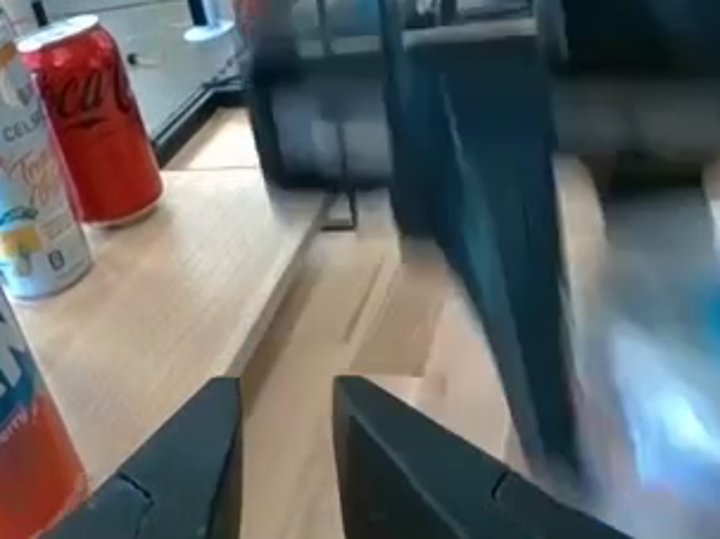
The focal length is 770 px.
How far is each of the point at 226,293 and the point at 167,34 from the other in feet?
14.28

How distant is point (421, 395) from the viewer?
38.2 cm

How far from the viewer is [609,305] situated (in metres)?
0.14

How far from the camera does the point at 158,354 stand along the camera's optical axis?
1.189 ft

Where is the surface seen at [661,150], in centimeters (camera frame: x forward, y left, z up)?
(16.9, -6.0, 2.4)

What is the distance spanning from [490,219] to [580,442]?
0.134ft

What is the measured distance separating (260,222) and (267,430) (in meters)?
0.14

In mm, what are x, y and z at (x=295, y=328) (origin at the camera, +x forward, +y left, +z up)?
(440, 38, -34)

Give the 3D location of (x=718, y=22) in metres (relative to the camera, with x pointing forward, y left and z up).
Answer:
(0.162, -0.067, 0.047)

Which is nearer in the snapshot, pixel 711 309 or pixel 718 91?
pixel 711 309

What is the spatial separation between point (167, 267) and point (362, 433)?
360 millimetres

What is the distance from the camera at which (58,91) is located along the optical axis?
42.2cm

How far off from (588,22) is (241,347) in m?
0.24

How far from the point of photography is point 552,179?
14.8 cm

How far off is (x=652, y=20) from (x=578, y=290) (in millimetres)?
60

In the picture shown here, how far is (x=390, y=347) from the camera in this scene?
1.361 ft

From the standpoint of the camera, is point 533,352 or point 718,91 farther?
point 718,91

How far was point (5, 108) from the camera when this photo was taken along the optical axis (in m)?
0.37

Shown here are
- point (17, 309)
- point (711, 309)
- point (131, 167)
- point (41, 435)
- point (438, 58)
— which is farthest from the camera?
point (131, 167)

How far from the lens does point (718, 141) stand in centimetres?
16.8

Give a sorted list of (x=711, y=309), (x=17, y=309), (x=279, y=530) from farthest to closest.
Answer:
(x=17, y=309), (x=279, y=530), (x=711, y=309)

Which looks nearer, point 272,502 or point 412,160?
point 412,160

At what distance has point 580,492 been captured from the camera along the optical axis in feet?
0.41
